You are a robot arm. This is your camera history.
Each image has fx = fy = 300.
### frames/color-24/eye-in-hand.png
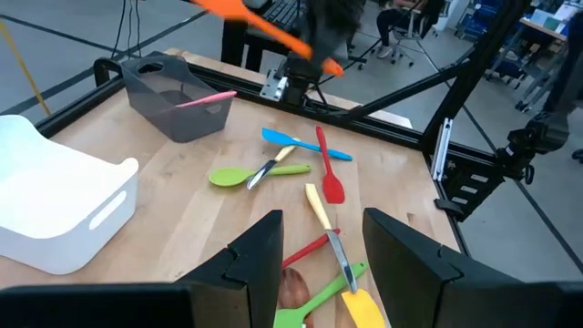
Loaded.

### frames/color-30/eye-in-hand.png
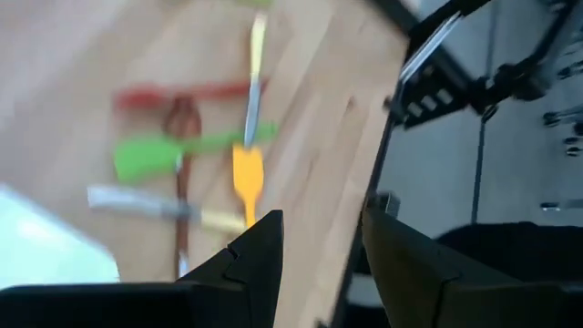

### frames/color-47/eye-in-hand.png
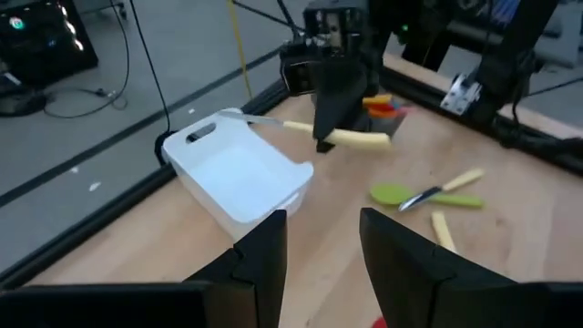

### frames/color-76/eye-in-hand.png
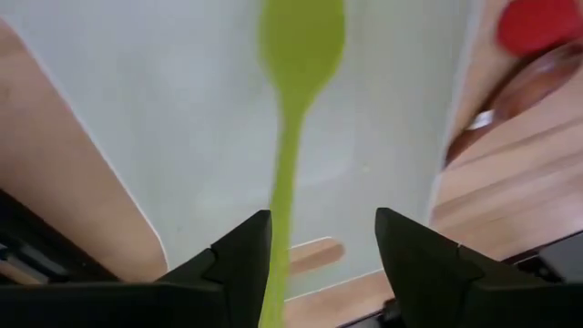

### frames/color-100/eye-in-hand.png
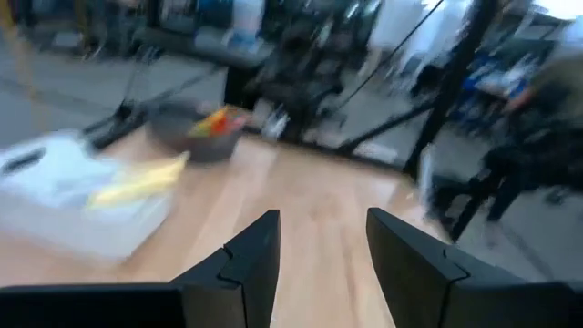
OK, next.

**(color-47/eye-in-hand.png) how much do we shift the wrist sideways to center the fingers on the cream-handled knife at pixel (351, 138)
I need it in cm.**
Right by 4.3 cm

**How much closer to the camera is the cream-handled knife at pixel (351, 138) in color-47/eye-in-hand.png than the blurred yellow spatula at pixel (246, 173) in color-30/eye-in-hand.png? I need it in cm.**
8.2 cm

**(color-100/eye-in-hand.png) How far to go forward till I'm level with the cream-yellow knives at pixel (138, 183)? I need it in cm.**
27.2 cm

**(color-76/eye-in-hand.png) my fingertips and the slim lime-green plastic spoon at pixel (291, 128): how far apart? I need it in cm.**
9.8 cm

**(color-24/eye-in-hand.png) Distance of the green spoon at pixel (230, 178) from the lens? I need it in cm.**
49.5 cm

